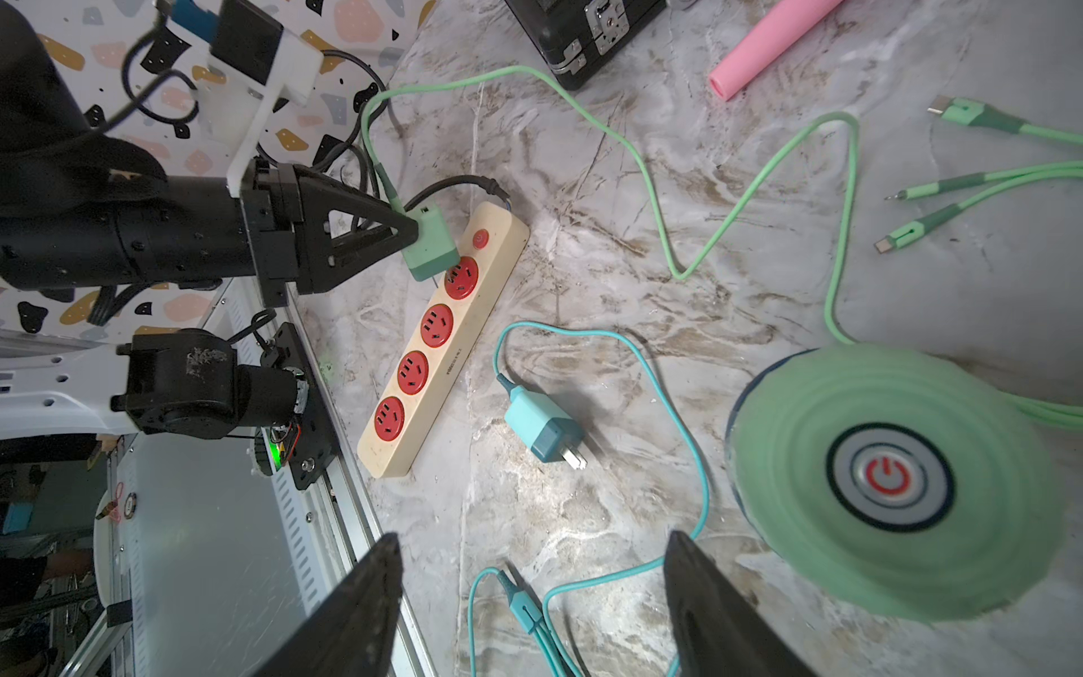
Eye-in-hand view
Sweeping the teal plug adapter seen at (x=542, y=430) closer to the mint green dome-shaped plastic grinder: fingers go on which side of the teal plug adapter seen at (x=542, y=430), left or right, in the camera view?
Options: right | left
left

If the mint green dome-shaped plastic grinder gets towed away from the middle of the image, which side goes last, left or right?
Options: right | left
left

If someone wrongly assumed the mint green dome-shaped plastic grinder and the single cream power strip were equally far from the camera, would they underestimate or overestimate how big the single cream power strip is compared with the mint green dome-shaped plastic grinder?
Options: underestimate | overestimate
underestimate

